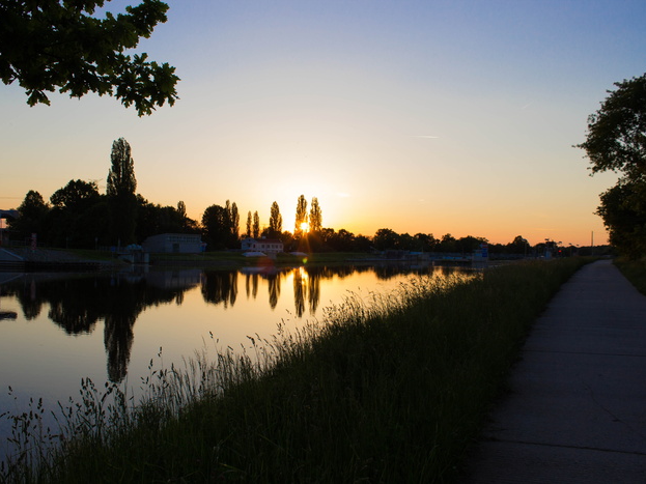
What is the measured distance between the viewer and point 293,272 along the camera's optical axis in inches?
2295

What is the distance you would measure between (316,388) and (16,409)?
5832 millimetres

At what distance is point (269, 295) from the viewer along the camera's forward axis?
26.2 m

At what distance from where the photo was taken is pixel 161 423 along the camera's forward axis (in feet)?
16.0

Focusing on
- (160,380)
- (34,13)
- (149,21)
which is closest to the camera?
(34,13)

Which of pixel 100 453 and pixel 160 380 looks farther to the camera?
pixel 160 380

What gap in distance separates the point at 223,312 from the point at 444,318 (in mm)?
12686

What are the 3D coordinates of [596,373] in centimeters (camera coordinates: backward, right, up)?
(-687, 383, -185)

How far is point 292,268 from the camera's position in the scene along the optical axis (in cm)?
6921

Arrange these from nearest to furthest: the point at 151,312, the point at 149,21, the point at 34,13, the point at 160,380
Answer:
1. the point at 34,13
2. the point at 149,21
3. the point at 160,380
4. the point at 151,312

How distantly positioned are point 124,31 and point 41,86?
1.08 m

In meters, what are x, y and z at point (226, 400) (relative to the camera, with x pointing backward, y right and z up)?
(-4.77, -0.96, -1.58)

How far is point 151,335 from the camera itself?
13841 millimetres

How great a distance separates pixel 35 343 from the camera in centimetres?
1252

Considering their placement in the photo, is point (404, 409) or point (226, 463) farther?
point (404, 409)

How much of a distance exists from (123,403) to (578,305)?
14.7 meters

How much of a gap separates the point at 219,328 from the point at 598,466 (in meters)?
12.6

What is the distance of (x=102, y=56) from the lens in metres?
4.38

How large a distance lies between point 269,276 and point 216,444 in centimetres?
4374

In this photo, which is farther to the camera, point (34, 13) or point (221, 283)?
point (221, 283)

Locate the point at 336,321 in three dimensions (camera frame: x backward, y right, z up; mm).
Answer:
(-8809, 242, -1460)

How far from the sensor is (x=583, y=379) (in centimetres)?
653

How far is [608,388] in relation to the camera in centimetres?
614
